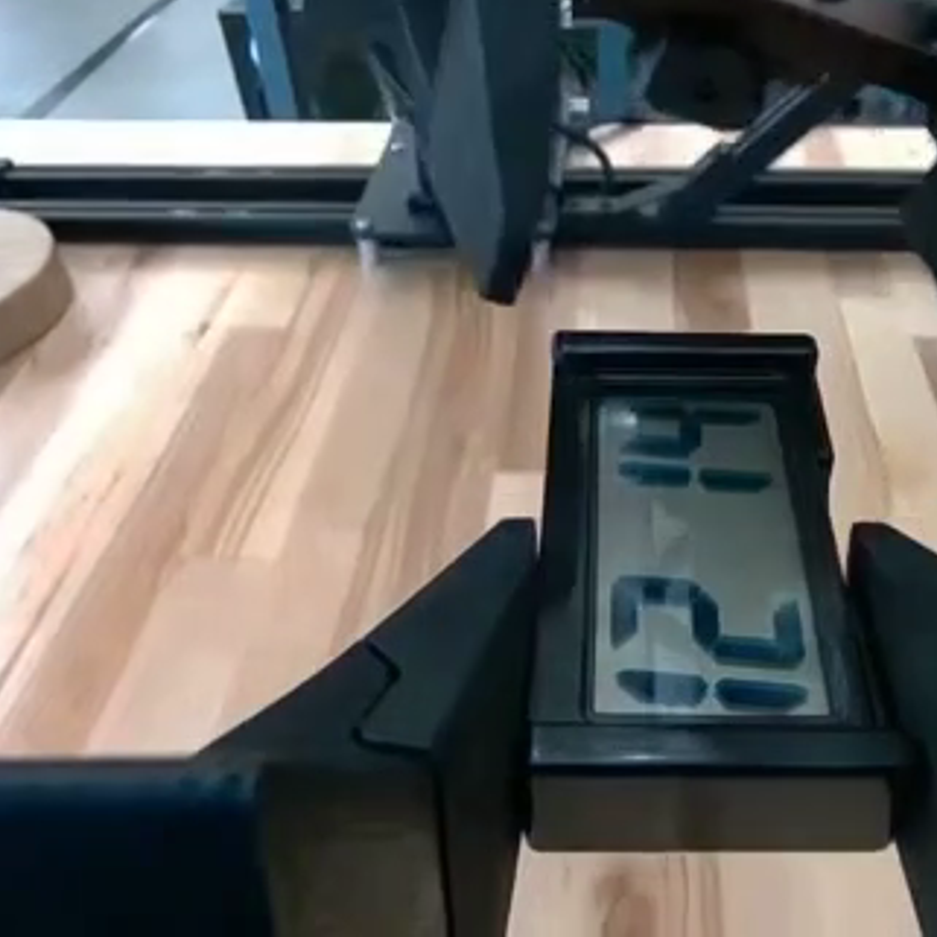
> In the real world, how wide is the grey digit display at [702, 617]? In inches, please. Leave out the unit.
0.9
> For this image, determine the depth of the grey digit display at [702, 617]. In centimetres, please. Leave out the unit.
9.3
